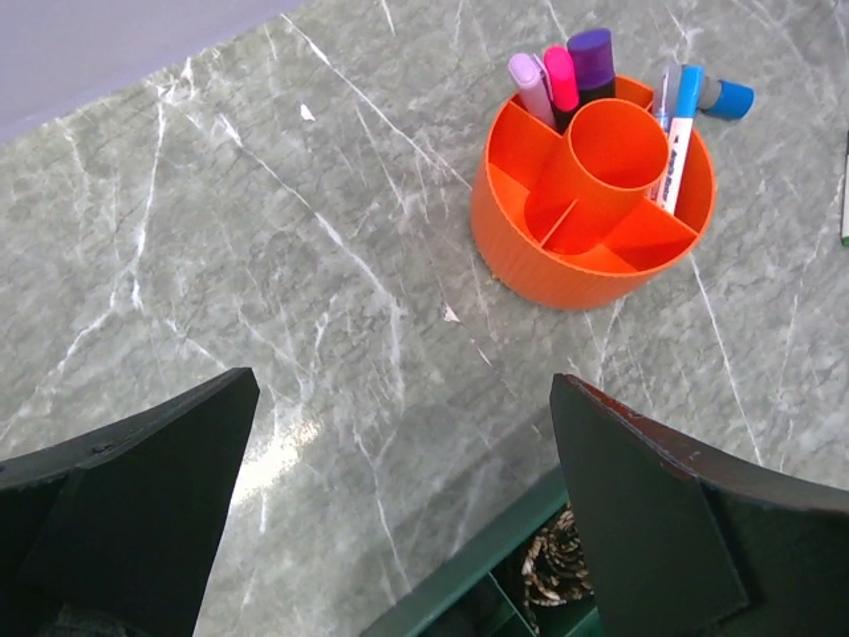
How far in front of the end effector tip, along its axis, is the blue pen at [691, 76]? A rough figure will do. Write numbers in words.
Twenty-five centimetres
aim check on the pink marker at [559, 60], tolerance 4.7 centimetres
No
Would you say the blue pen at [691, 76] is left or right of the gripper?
Right
